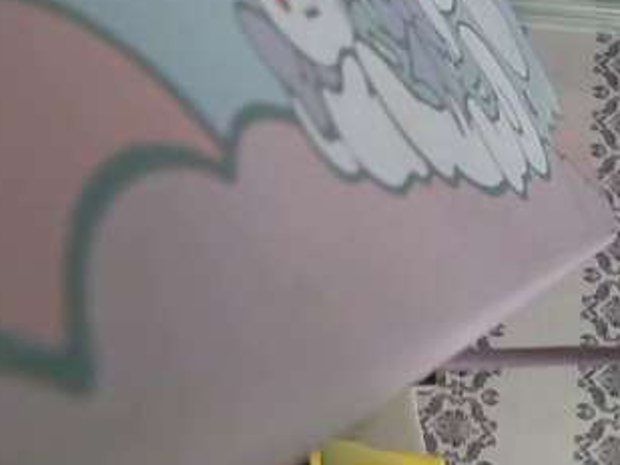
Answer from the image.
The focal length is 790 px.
Tell me how far into the scene the surface at (528,411) sits, measured from the camera. [inches]
27.1 inches.
What distance is the surface at (502,389) from the camera at? [inches]
27.3 inches.
What is the depth value of the surface at (444,435)? [inches]
27.1 inches.
Depth of the surface at (592,125) from the viewer? [inches]
29.8 inches.
What's the depth to the surface at (592,117)? [inches]
29.9 inches.
Measure the straight-line distance from the surface at (582,395) to the surface at (502,389). [inches]
2.6 inches.
How far is the surface at (578,277) from where the picture was taken? [inches]
28.2 inches.
is the camera less than 56 inches away from the surface at (582,395)
True or false?
True.
